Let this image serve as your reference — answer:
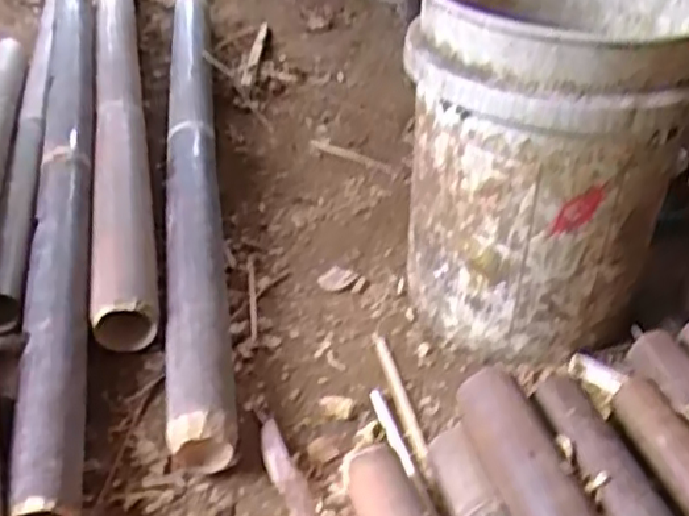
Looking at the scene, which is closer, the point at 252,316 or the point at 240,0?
the point at 252,316

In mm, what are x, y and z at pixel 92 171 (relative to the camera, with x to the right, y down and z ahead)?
(-309, -106, 1082)

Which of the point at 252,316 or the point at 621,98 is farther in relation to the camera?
the point at 252,316

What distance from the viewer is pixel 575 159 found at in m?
0.80

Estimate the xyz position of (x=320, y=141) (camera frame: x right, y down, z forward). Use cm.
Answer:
(-3.7, -18.4, 138.0)

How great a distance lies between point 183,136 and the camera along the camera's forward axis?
46.14 inches

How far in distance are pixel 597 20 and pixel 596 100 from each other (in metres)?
0.29

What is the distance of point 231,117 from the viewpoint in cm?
135.7

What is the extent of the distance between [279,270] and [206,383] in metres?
0.27

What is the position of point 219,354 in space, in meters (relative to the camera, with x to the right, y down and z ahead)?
(-0.123, 0.095, 0.854)

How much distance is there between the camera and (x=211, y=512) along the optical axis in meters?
0.76

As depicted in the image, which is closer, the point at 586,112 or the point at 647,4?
the point at 586,112

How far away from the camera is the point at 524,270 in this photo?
2.858 feet

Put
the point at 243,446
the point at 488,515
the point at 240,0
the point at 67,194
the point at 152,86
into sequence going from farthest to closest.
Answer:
the point at 240,0, the point at 152,86, the point at 67,194, the point at 243,446, the point at 488,515

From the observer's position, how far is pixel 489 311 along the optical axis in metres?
0.91

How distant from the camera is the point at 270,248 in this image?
111.6 centimetres

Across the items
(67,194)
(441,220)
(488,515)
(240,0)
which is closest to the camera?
(488,515)

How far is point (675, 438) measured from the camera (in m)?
0.72

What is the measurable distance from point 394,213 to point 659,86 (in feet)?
1.56

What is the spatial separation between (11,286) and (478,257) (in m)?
0.49

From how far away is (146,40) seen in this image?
5.109 feet

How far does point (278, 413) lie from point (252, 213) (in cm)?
39.6

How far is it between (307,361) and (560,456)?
317 mm
